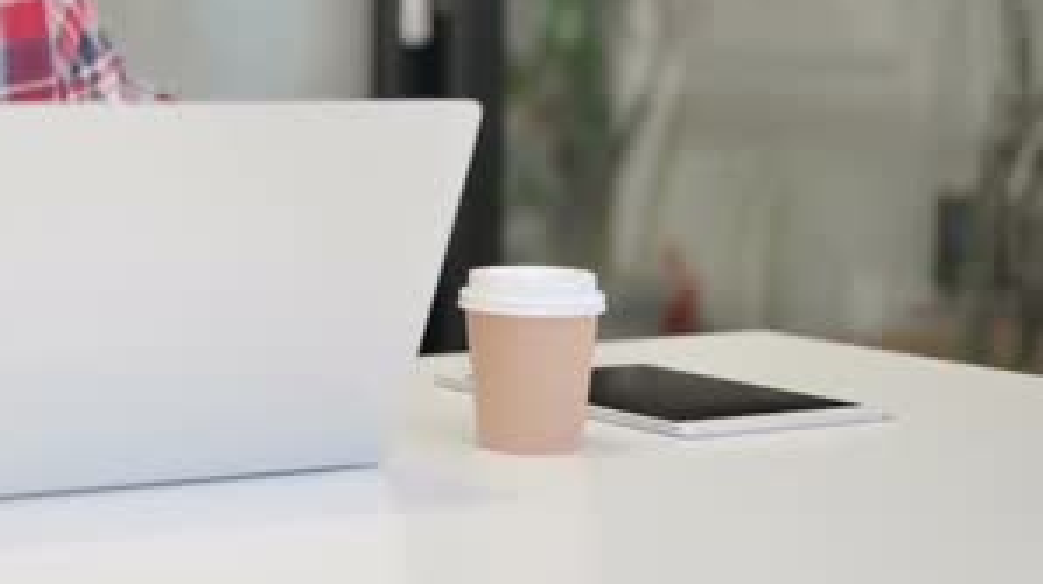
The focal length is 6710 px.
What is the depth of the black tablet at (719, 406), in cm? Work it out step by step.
Edges: (593, 367), (879, 420)
Physical size ≈ 13.4 cm
Apparent size = sqrt((879 - 593)^2 + (420 - 367)^2) = 291 px
Depth = focal length * physical size / apparent size = 6710 * 13.4 / 291 = 309.0 cm
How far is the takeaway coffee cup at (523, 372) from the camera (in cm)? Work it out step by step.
Edges: (532, 265), (532, 454)
Physical size ≈ 8.4 cm
Apparent size = 454 - 265 = 189 px
Depth = focal length * physical size / apparent size = 6710 * 8.4 / 189 = 298.2 cm
